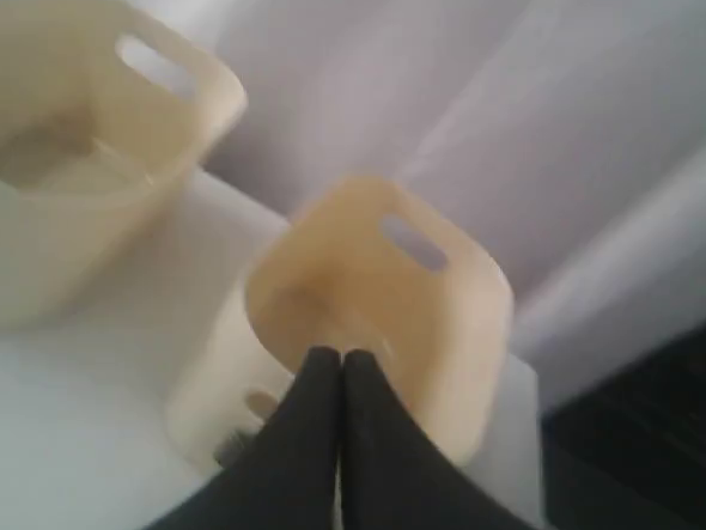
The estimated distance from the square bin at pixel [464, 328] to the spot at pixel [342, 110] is 0.266 m.
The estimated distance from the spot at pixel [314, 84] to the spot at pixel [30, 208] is 0.358 m.
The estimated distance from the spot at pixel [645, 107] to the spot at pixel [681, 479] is 1.123 m.
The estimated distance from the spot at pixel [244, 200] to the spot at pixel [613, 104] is 0.379 m.
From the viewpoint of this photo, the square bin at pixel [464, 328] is 0.493 m away.
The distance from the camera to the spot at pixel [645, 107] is 0.567 m.
